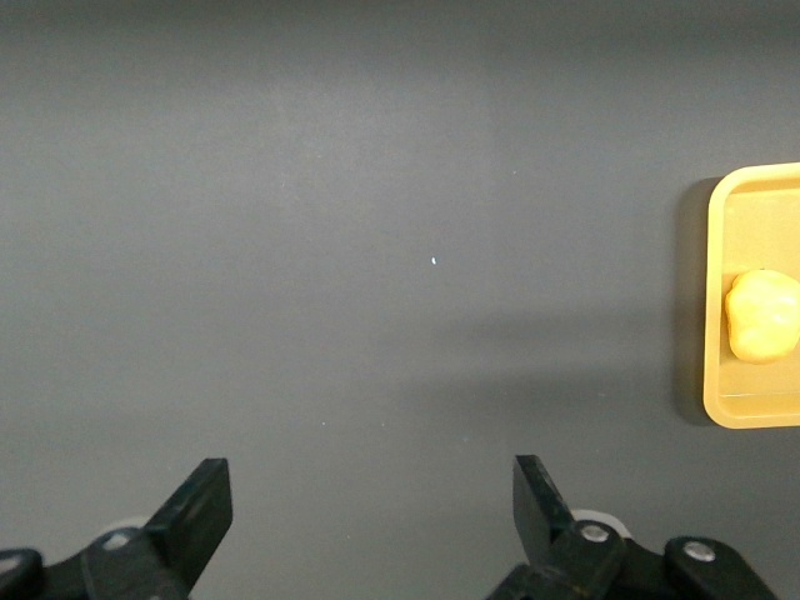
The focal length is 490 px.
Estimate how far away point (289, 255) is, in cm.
51.2
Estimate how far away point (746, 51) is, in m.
0.46
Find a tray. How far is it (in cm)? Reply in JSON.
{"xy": [751, 211], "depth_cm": 48.0}
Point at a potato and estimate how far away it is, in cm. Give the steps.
Pixel: (763, 315)
Edge pixels: (761, 270), (761, 363)
Size in the image = 363 - 270 = 93 px
True size ≈ 9.2 cm
Distance = focal length · true size / size in the image = 490 · 9.2 / 93 = 48.5 cm
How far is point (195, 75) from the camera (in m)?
0.48
